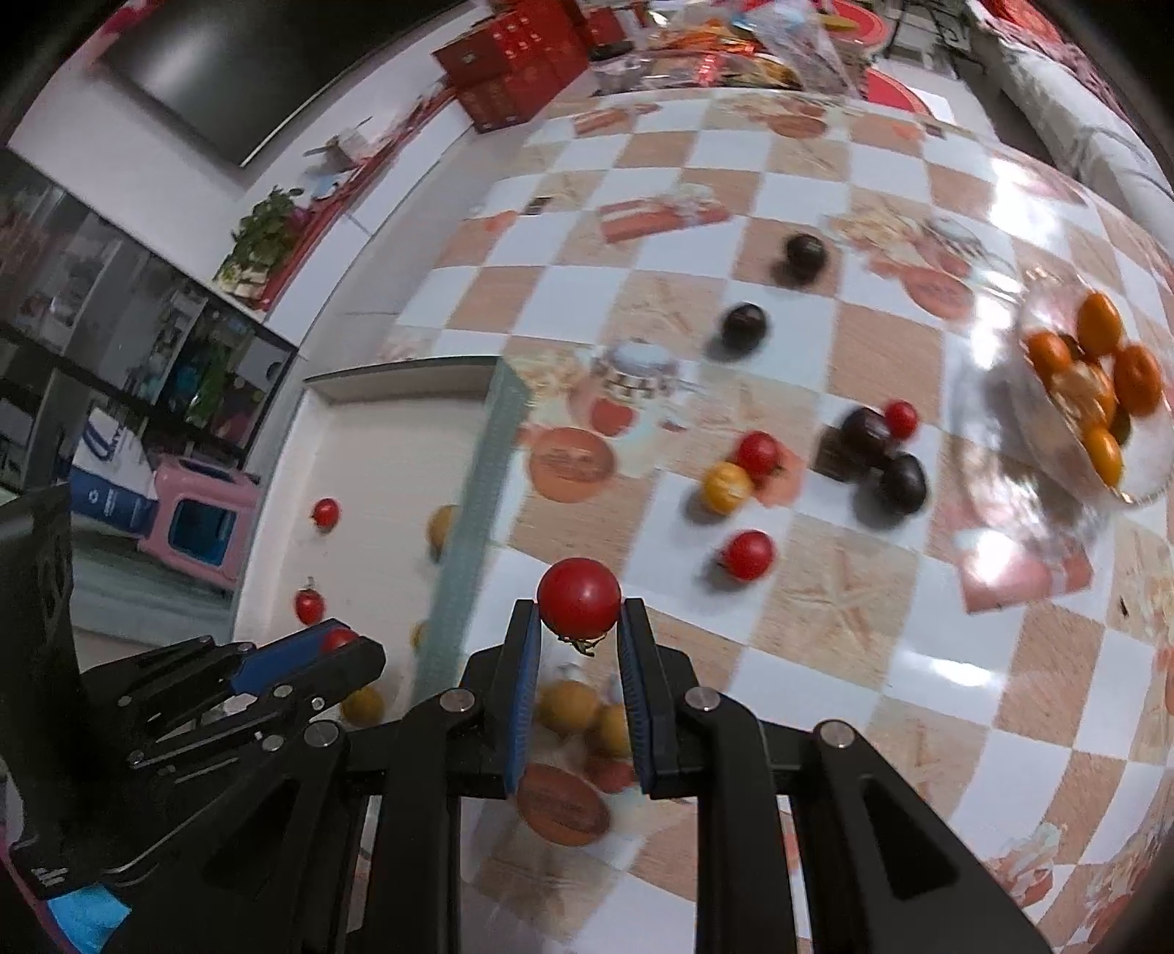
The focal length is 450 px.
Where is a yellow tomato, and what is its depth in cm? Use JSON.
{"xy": [727, 485], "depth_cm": 18.0}
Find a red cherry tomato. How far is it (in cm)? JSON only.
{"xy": [748, 555], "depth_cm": 16.9}
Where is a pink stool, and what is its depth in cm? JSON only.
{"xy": [205, 551], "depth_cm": 111.2}
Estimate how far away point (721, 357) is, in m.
0.219
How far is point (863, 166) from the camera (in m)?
0.214
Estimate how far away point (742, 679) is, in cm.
17.1
